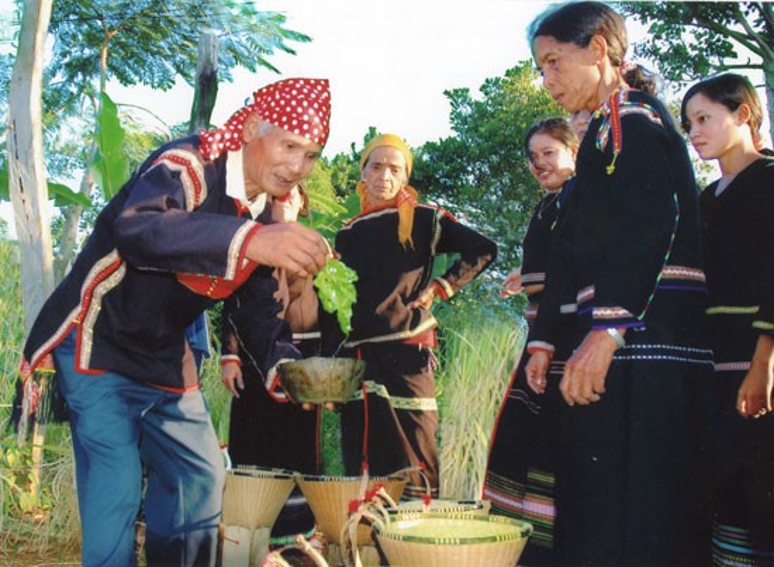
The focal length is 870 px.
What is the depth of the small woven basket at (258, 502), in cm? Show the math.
Edge pixels: (224, 485), (295, 485)
True span ~ 31.8 cm
Span in the image = 295 - 224 = 71 px
Depth = focal length * true span / span in the image = 870 * 31.8 / 71 = 389.7 cm
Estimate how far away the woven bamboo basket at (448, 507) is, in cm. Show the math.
Edge pixels: (397, 506), (489, 508)
True span ~ 33.5 cm
Span in the image = sqrt((489 - 397)**2 + (508 - 506)**2) = 92 px
Depth = focal length * true span / span in the image = 870 * 33.5 / 92 = 316.8 cm
